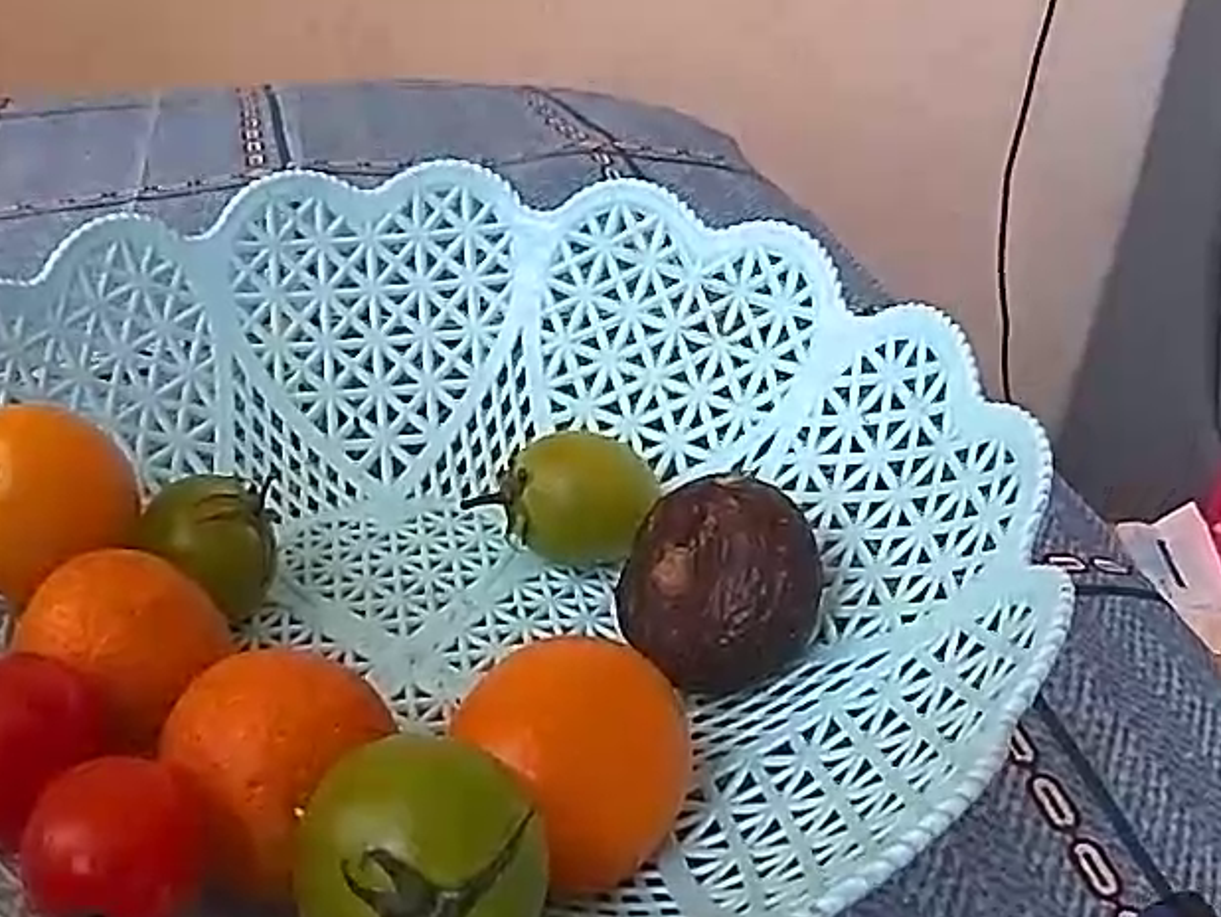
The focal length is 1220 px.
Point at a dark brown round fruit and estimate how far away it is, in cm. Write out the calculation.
Position in the image: (720, 582)
Opposite edges: (648, 512), (800, 656)
Size in the image = sqrt((800 - 648)^2 + (656 - 512)^2) = 209 px
True size ≈ 3.8 cm
Depth = focal length * true size / size in the image = 1220 * 3.8 / 209 = 22.2 cm
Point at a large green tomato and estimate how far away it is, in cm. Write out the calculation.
Position in the image: (423, 868)
Opposite edges: (291, 869), (548, 869)
Size in the image = 548 - 291 = 257 px
True size ≈ 3.2 cm
Depth = focal length * true size / size in the image = 1220 * 3.2 / 257 = 15.2 cm
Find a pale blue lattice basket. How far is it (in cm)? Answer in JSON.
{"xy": [449, 291], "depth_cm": 28.0}
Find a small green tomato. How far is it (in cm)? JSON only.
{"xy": [212, 542], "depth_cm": 21.3}
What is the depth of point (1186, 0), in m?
1.28
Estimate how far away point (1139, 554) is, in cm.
105.9
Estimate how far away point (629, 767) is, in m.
0.18
